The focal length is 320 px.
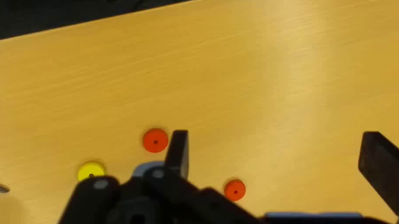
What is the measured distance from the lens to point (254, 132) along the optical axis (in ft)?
1.726

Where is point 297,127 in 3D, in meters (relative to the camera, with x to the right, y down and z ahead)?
(0.166, 0.026, 0.541)

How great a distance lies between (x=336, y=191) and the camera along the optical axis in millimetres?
611

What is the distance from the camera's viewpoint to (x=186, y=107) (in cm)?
48.5

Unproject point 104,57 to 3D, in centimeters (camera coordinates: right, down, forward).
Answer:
(-12.8, -7.4, 43.6)

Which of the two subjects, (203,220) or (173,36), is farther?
(173,36)

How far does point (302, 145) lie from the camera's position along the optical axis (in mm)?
557

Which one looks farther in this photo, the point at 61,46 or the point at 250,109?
the point at 250,109

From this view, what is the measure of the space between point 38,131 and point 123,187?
15.16 inches

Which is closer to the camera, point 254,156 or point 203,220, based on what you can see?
point 203,220

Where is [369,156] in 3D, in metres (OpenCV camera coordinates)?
(0.080, 0.021, 0.148)

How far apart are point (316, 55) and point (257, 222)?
0.469m

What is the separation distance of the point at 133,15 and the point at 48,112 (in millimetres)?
174

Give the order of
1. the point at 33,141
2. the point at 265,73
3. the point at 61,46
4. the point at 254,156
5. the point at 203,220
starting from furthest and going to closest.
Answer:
1. the point at 254,156
2. the point at 265,73
3. the point at 33,141
4. the point at 61,46
5. the point at 203,220

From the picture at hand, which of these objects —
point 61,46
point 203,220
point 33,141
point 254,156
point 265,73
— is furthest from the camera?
point 254,156

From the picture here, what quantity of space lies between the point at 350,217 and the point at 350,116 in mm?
514

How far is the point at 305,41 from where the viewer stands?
0.492 meters

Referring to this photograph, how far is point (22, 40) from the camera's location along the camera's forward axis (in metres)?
0.410

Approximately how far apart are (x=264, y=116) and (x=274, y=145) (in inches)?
2.34

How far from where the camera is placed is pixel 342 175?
601 millimetres

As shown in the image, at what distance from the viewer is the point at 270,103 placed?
515mm

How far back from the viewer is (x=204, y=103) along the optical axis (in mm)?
490

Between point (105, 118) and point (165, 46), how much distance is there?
0.135 metres
